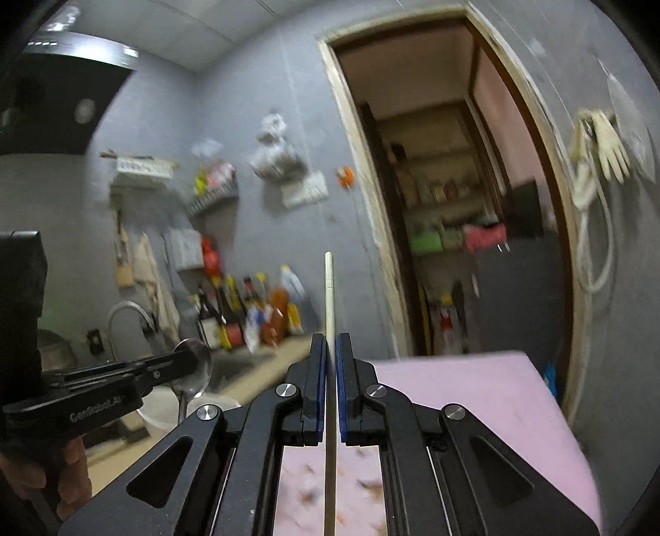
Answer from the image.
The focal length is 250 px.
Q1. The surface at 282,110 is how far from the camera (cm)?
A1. Approximately 87 centimetres.

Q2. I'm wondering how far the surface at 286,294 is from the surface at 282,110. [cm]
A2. Approximately 74 centimetres.

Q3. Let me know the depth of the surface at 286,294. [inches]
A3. Approximately 33 inches.

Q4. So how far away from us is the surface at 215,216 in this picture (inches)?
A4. Approximately 42 inches.

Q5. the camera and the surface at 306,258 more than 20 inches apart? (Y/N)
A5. Y.

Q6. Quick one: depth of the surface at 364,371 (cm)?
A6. Approximately 9 centimetres.

